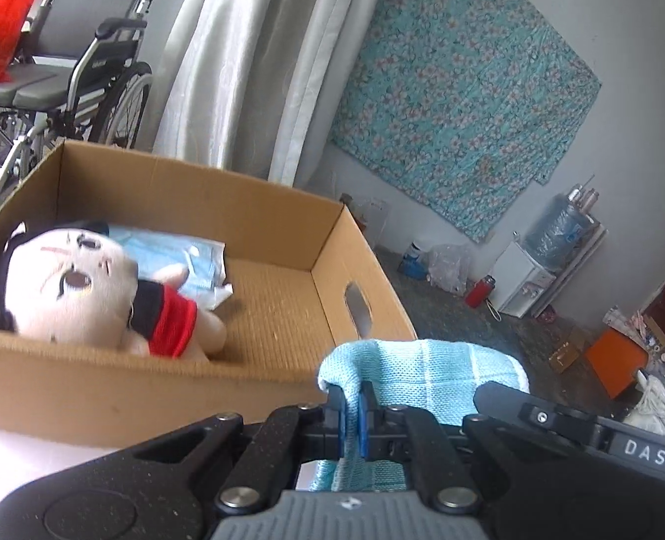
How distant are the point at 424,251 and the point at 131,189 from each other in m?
1.71

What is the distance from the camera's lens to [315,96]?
0.79 metres

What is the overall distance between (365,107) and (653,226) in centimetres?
240.4

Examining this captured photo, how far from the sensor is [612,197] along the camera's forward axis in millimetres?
1838

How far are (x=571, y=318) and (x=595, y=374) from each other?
1.863ft

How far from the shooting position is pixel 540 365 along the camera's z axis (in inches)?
68.05

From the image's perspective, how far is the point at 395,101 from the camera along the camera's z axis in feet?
4.75

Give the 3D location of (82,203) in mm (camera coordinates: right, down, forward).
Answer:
(-304, -87, 370)

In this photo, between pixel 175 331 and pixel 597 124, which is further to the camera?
pixel 597 124

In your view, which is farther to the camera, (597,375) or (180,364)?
(597,375)

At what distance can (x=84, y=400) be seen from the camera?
183 mm

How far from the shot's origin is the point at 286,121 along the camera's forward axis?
835 mm

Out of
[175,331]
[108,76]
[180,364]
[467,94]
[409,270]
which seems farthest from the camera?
[409,270]

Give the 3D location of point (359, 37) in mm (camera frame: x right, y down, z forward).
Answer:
(58, -572, 774)

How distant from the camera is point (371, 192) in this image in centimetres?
171.4

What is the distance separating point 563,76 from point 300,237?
1761 millimetres

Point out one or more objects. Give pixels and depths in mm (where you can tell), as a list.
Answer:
- light blue knitted cloth (425, 362)
- pale blue plastic packet (174, 258)
- plush doll (95, 298): 211 mm
- cardboard box (99, 392): 183 mm

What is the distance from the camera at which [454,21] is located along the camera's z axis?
4.093 feet
